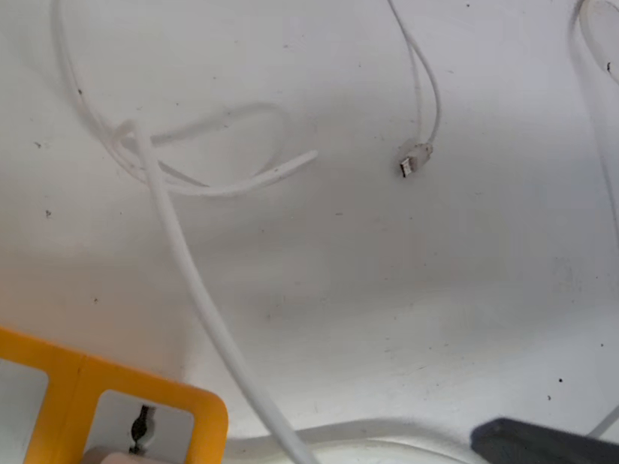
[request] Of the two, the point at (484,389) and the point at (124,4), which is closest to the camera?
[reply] Depth-wise, of the point at (484,389) and the point at (124,4), the nearer is the point at (124,4).
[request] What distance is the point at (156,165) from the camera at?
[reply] The z-distance from the camera to the point at (156,165) is 18.8 cm.
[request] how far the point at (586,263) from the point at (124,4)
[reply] The 3D distance between the point at (586,263) and the point at (124,4) comes to 37.0 cm.
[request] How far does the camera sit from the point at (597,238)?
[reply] Measured from the camera, the point at (597,238) is 44.5 cm away.
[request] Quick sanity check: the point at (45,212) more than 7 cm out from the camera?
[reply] yes
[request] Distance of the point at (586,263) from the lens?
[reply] Measured from the camera, the point at (586,263) is 42.6 cm away.
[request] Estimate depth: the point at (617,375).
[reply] From the lens, the point at (617,375) is about 44.2 cm away.
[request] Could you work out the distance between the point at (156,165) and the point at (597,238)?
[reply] The estimated distance from the point at (597,238) to the point at (156,165) is 37.0 cm.
